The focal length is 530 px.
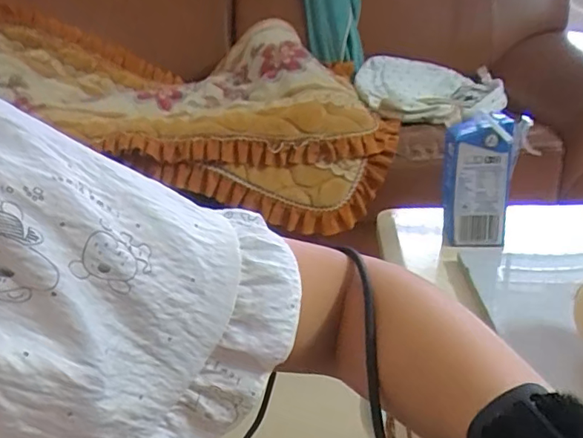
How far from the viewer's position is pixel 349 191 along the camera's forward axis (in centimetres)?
108.4

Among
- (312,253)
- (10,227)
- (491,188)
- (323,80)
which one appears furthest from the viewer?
(323,80)

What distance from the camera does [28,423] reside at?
20.0 cm

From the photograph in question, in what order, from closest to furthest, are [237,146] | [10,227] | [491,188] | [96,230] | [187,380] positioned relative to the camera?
[10,227] → [96,230] → [187,380] → [491,188] → [237,146]

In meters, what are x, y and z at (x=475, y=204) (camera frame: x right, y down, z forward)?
(0.157, -0.012, 0.454)

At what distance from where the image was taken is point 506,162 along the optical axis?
1.427ft

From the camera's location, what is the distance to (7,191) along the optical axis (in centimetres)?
18.4

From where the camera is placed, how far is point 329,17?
58.16 inches

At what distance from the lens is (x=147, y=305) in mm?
228

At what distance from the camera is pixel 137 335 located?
0.760 feet

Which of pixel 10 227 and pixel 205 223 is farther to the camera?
pixel 205 223

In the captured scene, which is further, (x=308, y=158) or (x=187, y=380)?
(x=308, y=158)

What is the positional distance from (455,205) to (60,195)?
347 mm

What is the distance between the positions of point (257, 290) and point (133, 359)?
6.5 cm

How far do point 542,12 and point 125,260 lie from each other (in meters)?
1.373

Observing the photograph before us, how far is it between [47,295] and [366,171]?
946 mm

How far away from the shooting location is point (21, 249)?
0.600ft

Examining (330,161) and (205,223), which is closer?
(205,223)

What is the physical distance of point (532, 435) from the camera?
179mm

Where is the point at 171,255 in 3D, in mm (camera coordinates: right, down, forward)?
(-53, 16, 237)

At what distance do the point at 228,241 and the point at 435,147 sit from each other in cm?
86.7

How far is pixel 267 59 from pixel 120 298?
1137 millimetres

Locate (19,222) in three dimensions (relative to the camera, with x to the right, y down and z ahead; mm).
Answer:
(-94, 1, 184)
